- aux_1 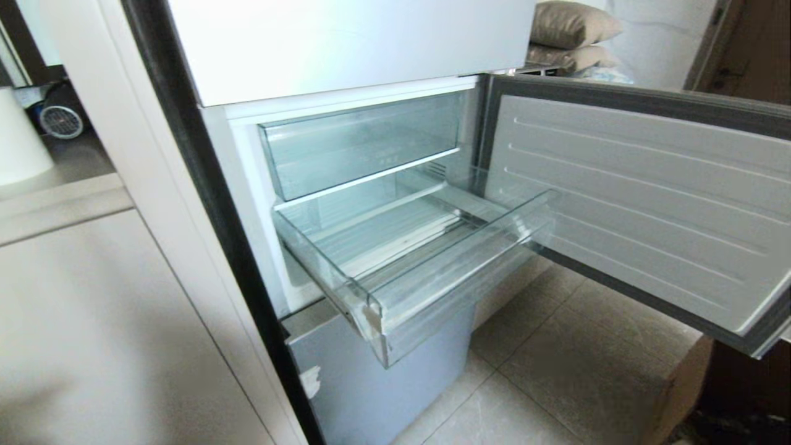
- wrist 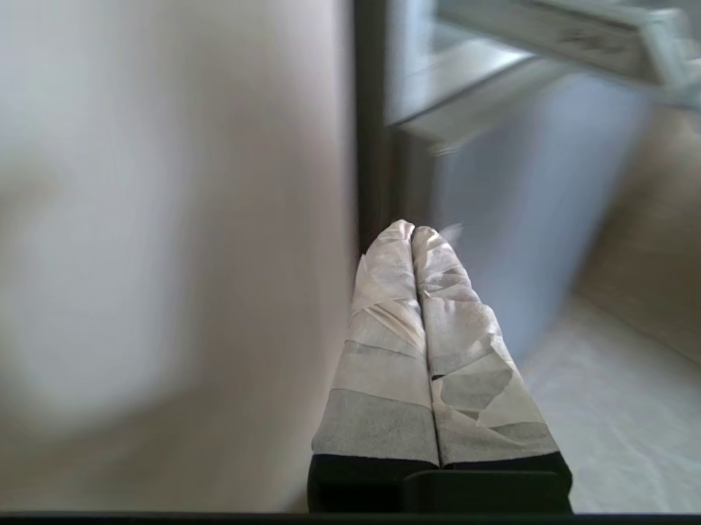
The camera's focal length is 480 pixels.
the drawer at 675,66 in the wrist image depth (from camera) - 0.327 m
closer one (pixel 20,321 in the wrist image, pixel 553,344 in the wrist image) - pixel 20,321 in the wrist image
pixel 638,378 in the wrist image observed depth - 1.142 m
